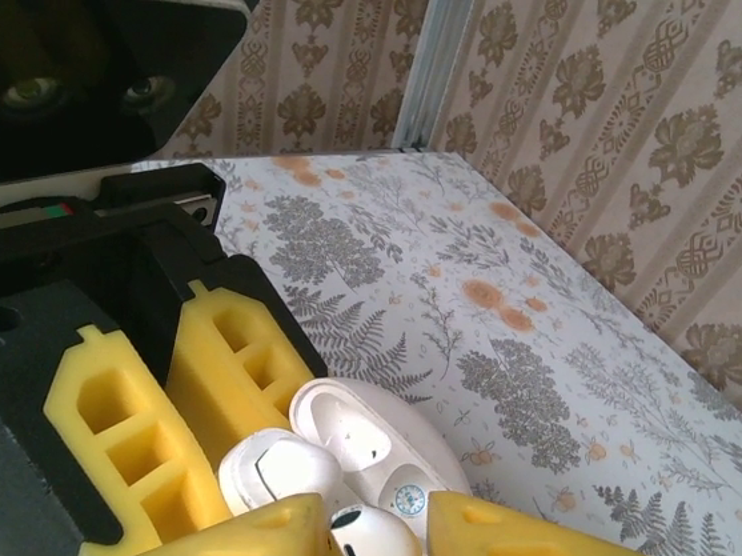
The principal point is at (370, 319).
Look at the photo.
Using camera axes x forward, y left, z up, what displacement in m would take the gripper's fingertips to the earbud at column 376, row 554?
-0.003, 0.000, -0.005
